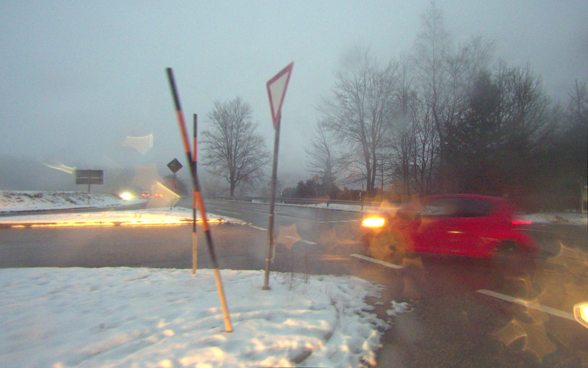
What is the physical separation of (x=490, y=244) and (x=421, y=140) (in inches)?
762

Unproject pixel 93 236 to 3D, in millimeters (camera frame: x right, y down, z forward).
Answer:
(-5319, 1269, 7914)

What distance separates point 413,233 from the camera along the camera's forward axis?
6729 millimetres

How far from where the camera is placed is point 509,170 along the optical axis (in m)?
23.9

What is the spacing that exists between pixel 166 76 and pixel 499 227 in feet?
21.7

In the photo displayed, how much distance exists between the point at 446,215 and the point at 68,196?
3248 centimetres

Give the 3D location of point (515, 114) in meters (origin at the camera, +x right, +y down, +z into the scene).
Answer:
(16.94, -5.29, 23.26)

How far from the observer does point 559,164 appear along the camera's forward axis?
885 inches

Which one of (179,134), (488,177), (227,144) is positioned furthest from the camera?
(227,144)

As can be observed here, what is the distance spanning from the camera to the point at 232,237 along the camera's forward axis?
871 centimetres

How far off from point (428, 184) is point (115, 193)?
50.8 m

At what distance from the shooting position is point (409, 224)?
6.73 m

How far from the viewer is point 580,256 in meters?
7.18

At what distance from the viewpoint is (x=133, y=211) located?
12826 mm

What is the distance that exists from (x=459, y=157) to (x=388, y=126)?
18.7 feet

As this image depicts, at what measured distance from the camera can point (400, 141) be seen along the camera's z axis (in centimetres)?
2280

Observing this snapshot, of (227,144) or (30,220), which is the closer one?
(30,220)

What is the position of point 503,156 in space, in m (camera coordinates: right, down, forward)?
(16.81, -2.31, 24.40)

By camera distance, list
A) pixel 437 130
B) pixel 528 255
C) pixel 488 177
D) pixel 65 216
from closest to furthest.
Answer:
pixel 528 255 → pixel 65 216 → pixel 488 177 → pixel 437 130

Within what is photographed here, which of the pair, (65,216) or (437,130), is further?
(437,130)

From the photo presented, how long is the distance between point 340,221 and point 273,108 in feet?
33.5

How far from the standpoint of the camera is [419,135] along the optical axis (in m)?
24.0

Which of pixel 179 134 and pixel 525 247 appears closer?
pixel 179 134
